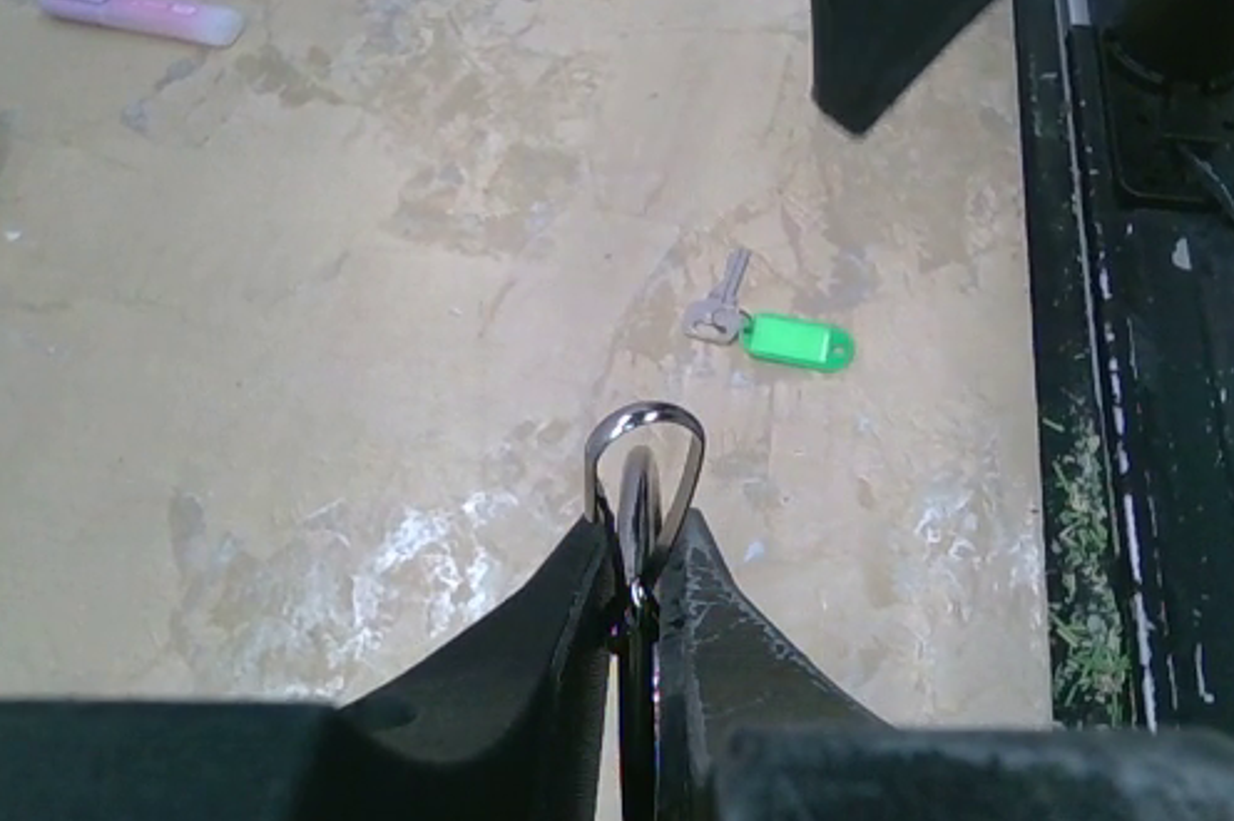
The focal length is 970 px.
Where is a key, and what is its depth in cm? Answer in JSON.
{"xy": [715, 319], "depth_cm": 42.2}
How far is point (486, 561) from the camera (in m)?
0.366
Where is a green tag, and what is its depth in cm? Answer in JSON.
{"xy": [779, 339], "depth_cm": 41.2}
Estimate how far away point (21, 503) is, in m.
0.382
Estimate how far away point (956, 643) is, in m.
0.346
